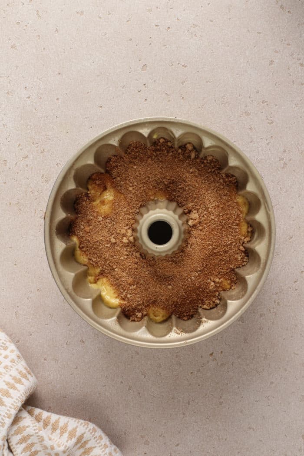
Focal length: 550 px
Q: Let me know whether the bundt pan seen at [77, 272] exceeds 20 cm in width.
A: yep
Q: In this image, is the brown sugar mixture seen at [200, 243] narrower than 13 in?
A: yep
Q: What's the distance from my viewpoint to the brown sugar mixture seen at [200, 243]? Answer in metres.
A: I'd say 0.642 m.
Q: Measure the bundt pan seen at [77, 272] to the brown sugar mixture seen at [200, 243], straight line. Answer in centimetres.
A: 14.7 cm
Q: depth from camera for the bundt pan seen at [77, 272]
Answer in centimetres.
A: I'd say 62.3 cm.
